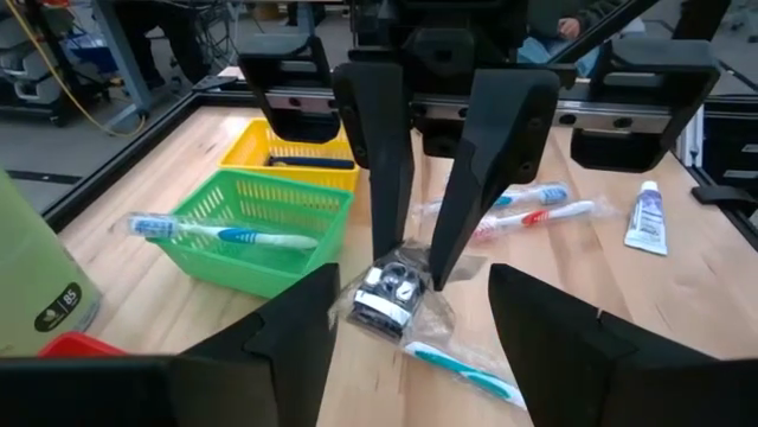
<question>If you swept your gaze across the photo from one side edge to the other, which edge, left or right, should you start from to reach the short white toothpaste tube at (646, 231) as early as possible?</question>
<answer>right</answer>
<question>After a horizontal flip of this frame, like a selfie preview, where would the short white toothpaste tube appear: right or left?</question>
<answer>left</answer>
